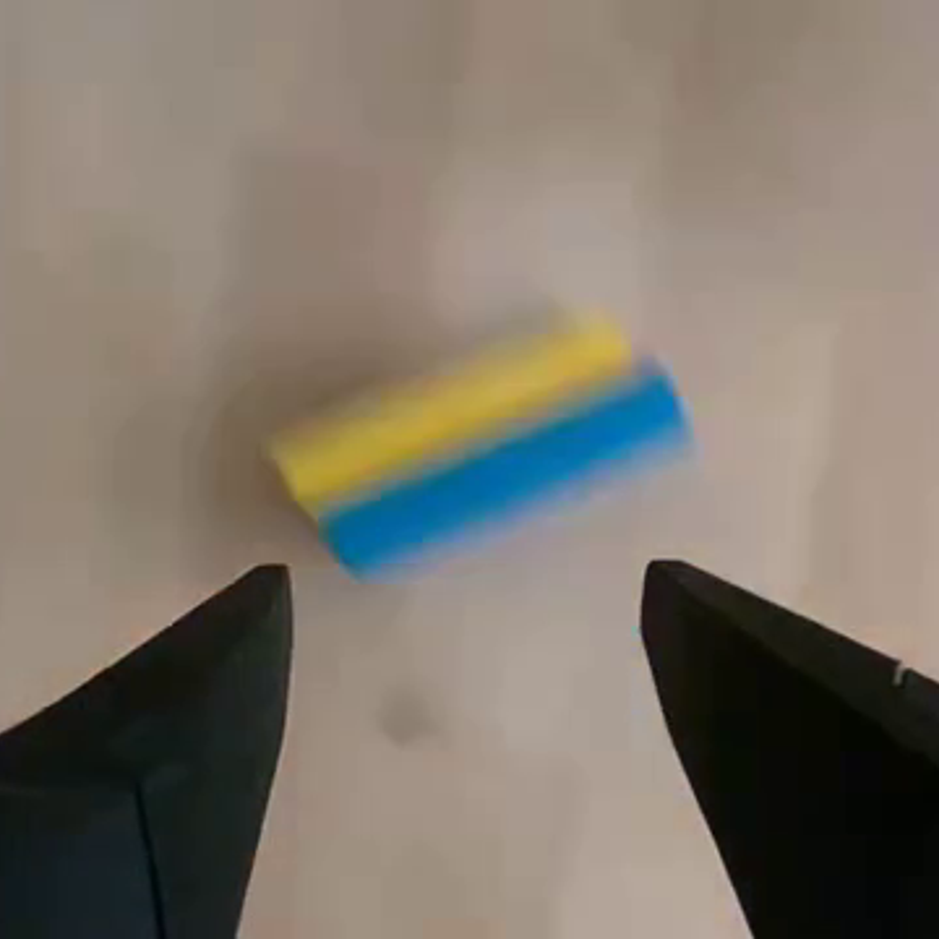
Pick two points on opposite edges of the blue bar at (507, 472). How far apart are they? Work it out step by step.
Physical size ≈ 7.5 cm
Opposite edges: (335, 548), (677, 399)
Apparent size = √((677 - 335)² + (548 - 399)²) = 373 px
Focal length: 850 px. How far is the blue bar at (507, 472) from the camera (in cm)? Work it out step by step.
Depth = focal length × physical size / apparent size = 850 × 7.5 / 373 = 17.1 cm
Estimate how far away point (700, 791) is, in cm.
9.0
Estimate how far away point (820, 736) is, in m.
0.069
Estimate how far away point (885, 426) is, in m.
0.195
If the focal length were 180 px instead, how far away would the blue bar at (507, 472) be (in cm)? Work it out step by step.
Depth = focal length × physical size / apparent size = 180 × 7.5 / 373 = 3.6 cm
